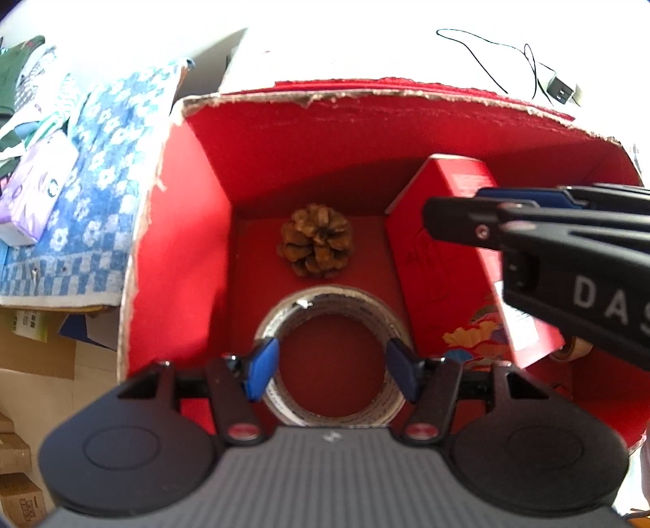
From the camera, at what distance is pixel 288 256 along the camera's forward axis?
209 millimetres

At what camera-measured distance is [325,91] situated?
0.127 meters

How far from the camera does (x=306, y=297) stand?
170 millimetres

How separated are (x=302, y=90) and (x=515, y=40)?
21.30 inches

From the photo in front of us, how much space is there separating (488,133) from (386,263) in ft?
0.395

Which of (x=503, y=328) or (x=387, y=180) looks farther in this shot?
(x=387, y=180)

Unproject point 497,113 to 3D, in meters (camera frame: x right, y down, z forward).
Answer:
(0.094, -0.086, 0.134)

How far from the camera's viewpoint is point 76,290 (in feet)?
0.847

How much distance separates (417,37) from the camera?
0.431 metres

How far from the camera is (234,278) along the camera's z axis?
22.1 cm

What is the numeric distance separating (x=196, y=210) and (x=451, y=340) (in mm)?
162

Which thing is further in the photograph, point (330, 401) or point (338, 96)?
point (330, 401)

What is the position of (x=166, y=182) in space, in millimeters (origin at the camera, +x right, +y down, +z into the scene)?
(-77, -40, 123)

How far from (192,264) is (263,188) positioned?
0.076 meters

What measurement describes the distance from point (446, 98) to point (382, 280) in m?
0.136

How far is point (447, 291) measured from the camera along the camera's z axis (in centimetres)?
15.9

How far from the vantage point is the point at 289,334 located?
213 mm

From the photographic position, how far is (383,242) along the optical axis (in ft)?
0.763

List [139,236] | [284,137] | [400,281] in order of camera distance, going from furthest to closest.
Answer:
[400,281] → [284,137] → [139,236]

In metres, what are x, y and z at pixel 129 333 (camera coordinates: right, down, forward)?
(-0.075, 0.025, 0.093)

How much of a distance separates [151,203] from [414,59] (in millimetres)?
522

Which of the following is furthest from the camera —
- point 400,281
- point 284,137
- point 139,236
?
point 400,281
